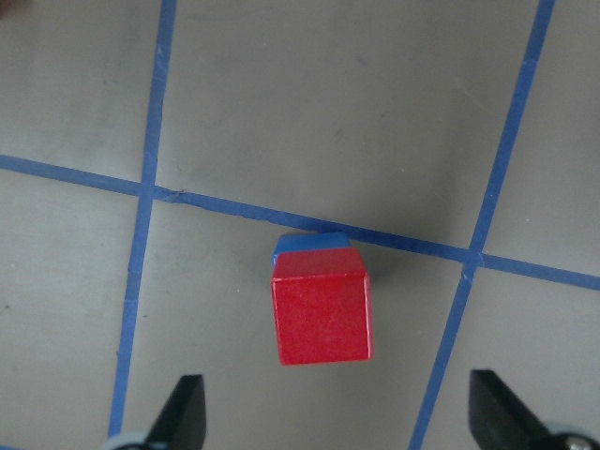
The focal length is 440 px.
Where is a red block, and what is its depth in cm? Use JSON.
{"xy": [320, 286], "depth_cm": 21.9}
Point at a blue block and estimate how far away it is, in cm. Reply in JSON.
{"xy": [291, 243], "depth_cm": 29.1}
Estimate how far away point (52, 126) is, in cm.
30.0
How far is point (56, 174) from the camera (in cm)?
30.7
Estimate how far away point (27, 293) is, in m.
0.326
